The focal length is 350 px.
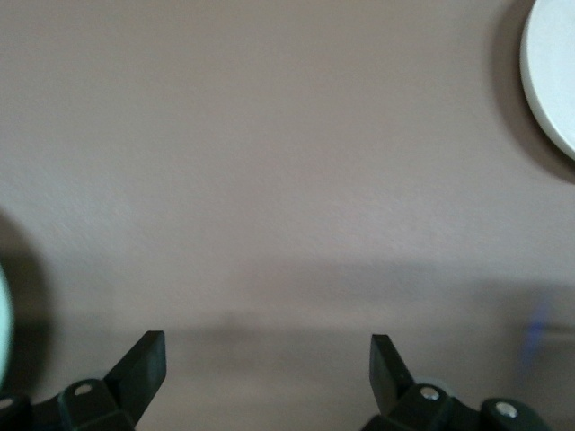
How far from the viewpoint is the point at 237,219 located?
0.837 feet

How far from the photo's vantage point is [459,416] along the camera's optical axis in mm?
101

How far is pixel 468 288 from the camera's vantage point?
0.282 m

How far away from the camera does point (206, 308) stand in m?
0.246

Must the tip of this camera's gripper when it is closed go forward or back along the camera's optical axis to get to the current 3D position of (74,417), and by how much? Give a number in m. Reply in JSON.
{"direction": "back", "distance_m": 0.074}

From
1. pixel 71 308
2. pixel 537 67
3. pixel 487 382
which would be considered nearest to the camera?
pixel 71 308

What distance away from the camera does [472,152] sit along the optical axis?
29.3cm

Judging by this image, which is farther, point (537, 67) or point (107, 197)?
point (537, 67)

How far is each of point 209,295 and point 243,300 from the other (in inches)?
0.96

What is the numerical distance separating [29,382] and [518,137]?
41.6cm

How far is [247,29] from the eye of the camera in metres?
0.269

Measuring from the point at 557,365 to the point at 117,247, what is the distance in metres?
0.362

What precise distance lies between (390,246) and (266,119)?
5.41 inches

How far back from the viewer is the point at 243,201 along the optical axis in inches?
10.12

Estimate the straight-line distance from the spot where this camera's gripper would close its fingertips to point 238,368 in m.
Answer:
0.097

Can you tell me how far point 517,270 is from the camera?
291 mm

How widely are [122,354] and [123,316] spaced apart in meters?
0.025

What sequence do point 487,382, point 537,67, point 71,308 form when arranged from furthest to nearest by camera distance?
point 537,67, point 487,382, point 71,308

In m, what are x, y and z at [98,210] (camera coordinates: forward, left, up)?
(0.240, 0.133, 0.006)

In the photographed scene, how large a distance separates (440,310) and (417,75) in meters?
0.194

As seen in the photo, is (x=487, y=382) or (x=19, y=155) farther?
(x=487, y=382)

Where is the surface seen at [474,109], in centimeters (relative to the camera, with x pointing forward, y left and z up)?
(29.7, -15.9, 9.4)

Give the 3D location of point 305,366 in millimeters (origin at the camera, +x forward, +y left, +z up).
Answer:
(254, -11, -108)

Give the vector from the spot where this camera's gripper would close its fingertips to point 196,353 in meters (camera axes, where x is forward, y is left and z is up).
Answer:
(0.078, 0.055, -0.032)

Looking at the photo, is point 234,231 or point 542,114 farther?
point 542,114

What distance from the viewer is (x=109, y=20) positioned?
0.827ft

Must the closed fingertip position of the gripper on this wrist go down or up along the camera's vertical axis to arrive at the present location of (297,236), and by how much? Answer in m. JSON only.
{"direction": "up", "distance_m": 0.049}
